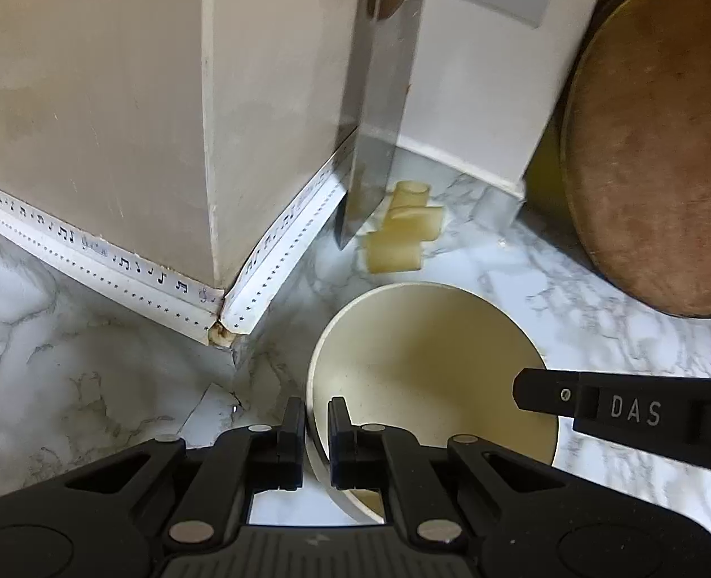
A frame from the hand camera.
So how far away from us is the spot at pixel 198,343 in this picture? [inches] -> That's 8.5in.
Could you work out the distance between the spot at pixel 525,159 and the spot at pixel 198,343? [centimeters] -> Best guess: 29.9cm.
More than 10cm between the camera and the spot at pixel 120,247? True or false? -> True.
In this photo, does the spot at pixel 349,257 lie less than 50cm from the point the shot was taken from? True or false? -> True.
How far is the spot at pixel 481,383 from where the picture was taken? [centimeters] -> Approximately 19.6cm.
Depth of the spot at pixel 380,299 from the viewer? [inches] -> I'd say 7.3in.
